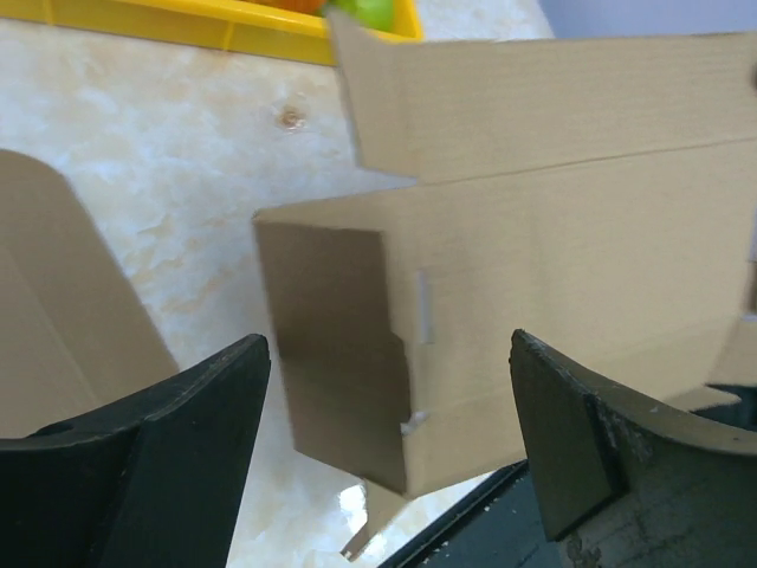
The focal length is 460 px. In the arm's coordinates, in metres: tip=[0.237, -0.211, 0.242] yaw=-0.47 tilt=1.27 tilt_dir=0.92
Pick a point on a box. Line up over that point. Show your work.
Box: at (576, 212)
Going straight down, the gripper lands at: (233, 404)
Gap right in the picture ≈ 0.070 m
Gap up in the picture ≈ 0.056 m
Picture right, in the arm's axes = (cos(yaw), sin(yaw)) = (cos(-0.47), sin(-0.47)) = (0.892, -0.453)
Picture up, in the arm's axes = (-sin(yaw), cos(yaw)) = (0.453, 0.892)
Move = gap right × picture right + gap up × picture up = 0.070 × (0.892, -0.453) + 0.056 × (0.453, 0.892) = (0.088, 0.018) m
Goal = tip + move = (0.237, -0.211) + (0.088, 0.018) = (0.325, -0.193) m
Length of the move = √(0.088² + 0.018²) = 0.090 m
Lined up before moving (within 0.02 m)? 0.090 ≥ 0.02, so no
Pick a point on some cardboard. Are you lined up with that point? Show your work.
Cardboard: at (83, 346)
Going straight down, the gripper lands at: (233, 404)
Gap right in the picture ≈ -0.100 m
Gap up in the picture ≈ 0.031 m
Picture right, in the arm's axes = (cos(yaw), sin(yaw)) = (cos(-0.47), sin(-0.47)) = (0.892, -0.453)
Picture up, in the arm's axes = (-sin(yaw), cos(yaw)) = (0.453, 0.892)
Move = gap right × picture right + gap up × picture up = -0.100 × (0.892, -0.453) + 0.031 × (0.453, 0.892) = (-0.075, 0.073) m
Goal = tip + move = (0.237, -0.211) + (-0.075, 0.073) = (0.162, -0.138) m
Length of the move = √((-0.075)² + 0.073²) = 0.105 m
Lined up (within 0.02 m)? 0.105 ≥ 0.02, so no
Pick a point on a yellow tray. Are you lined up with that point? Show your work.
Yellow tray: at (243, 26)
Going straight down, the gripper lands at: (233, 404)
Gap right in the picture ≈ -0.038 m, after correcting for the viewing angle (in raw pixels, the point is right of the landing spot)
Gap up in the picture ≈ 0.296 m
Picture right, in the arm's axes = (cos(yaw), sin(yaw)) = (cos(-0.47), sin(-0.47)) = (0.892, -0.453)
Picture up, in the arm's axes = (-sin(yaw), cos(yaw)) = (0.453, 0.892)
Move = gap right × picture right + gap up × picture up = -0.038 × (0.892, -0.453) + 0.296 × (0.453, 0.892) = (0.100, 0.281) m
Goal = tip + move = (0.237, -0.211) + (0.100, 0.281) = (0.337, 0.070) m
Length of the move = √(0.100² + 0.281²) = 0.298 m
Lined up (within 0.02 m)? 0.298 ≥ 0.02, so no
